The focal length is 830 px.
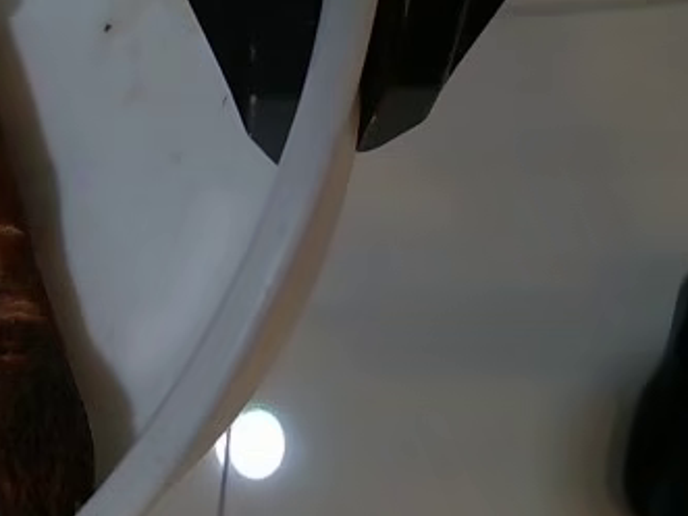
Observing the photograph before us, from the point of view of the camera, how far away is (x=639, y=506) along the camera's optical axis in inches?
22.59

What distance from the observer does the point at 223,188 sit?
0.114 m

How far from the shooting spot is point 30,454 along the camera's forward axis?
10.1 cm

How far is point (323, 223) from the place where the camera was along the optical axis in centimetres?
7.2

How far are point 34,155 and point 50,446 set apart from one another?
0.056 meters

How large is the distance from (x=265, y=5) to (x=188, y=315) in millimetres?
51

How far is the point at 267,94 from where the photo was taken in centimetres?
7.9

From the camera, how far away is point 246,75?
79 millimetres

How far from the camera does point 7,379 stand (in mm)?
106

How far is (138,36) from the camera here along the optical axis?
13.0cm

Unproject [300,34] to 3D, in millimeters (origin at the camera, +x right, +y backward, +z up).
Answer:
(-4, -74, 20)

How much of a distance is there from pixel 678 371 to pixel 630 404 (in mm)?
43

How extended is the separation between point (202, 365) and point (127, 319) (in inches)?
1.92

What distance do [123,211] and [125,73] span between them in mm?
23

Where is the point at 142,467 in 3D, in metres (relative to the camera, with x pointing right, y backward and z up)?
(-0.019, -0.075, -0.019)

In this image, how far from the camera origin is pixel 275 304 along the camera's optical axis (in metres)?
0.071

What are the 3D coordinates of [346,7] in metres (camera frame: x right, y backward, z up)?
(0.000, -0.068, 0.020)
